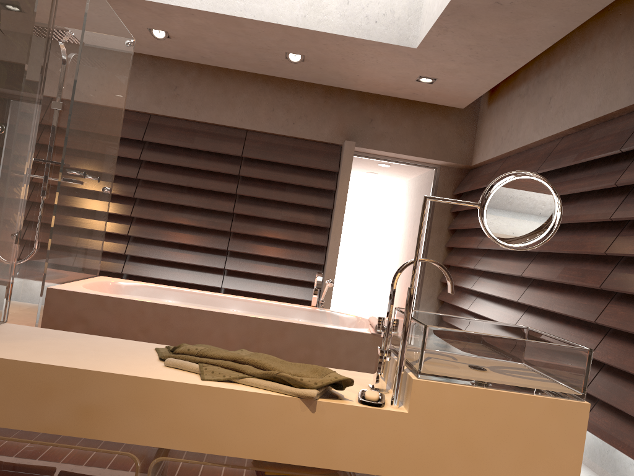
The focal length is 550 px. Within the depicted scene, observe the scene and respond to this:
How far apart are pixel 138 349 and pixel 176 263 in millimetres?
4157

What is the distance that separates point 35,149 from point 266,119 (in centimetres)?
232

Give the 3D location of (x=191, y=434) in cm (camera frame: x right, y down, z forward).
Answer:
(-28, 44, 123)

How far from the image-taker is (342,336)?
3.11 metres

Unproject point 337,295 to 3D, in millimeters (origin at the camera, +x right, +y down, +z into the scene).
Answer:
(216, 615, 5894)

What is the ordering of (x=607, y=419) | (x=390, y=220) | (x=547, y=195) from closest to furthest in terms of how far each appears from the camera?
(x=547, y=195)
(x=607, y=419)
(x=390, y=220)

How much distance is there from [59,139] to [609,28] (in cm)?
373

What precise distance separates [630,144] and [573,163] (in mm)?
578

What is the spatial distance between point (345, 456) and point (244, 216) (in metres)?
4.44

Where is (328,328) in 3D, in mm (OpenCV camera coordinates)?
(65, 513, 3107)

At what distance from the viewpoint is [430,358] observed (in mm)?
1267

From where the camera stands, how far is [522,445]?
127 cm

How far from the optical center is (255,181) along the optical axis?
5.56 metres

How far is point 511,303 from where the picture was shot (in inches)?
168

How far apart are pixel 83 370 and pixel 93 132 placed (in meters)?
2.51

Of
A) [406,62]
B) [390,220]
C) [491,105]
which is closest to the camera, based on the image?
[406,62]

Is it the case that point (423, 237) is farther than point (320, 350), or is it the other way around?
point (423, 237)

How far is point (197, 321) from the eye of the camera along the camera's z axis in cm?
306

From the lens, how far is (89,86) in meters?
3.21

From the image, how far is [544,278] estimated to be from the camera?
143 inches

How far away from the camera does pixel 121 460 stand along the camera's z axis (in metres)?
1.45

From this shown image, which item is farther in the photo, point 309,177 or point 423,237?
point 423,237
